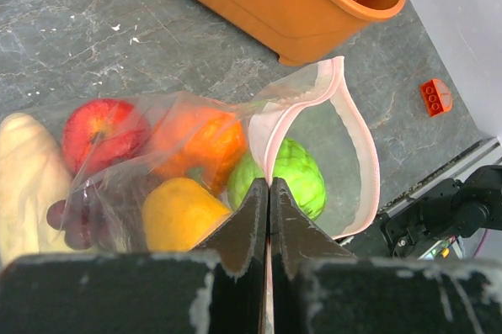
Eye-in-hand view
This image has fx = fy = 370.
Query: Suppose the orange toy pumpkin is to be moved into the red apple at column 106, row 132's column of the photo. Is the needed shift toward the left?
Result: yes
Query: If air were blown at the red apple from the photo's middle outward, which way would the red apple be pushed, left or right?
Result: left
